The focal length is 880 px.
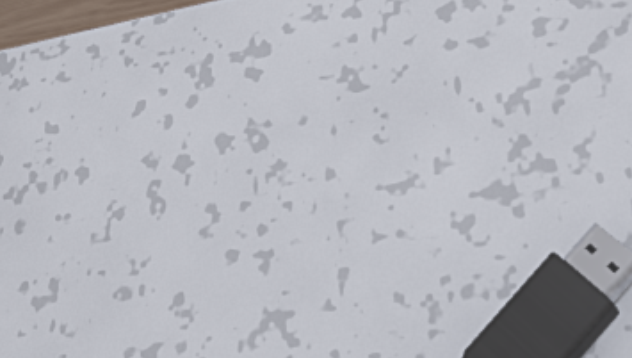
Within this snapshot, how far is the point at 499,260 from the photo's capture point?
8.58 inches

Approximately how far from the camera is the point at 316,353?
0.233 m

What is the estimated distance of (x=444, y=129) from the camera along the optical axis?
23.6cm

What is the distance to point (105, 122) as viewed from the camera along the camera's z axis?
0.948 feet

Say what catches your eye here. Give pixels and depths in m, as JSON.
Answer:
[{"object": "plug", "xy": [547, 325], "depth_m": 0.195}]

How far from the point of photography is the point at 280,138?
0.259 m
